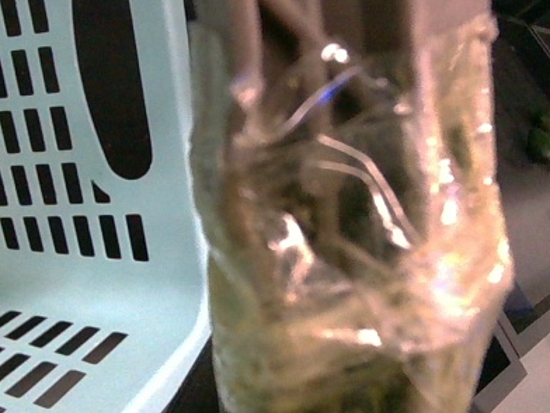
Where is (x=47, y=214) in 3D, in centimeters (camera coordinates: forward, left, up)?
(27.2, 11.4, -0.4)

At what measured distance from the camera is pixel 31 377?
0.229 metres

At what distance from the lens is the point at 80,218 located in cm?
26.8

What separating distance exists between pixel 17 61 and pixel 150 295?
126 millimetres

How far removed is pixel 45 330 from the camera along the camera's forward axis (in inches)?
10.11

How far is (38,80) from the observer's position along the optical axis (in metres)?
0.252

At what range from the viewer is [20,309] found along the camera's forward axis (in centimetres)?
27.3

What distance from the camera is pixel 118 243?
0.860ft

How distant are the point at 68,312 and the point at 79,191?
0.197ft

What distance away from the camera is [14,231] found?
0.281m

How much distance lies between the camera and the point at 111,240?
10.39 inches

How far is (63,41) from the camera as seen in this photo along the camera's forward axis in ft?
0.794

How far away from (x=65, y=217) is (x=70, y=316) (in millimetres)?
48

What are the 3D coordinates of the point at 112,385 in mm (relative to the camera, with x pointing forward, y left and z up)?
(220, 65, -71)

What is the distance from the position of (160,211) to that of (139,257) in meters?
0.030

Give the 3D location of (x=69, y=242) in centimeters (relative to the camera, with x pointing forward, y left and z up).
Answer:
(27.4, 10.3, -1.8)

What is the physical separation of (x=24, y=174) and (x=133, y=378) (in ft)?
0.387
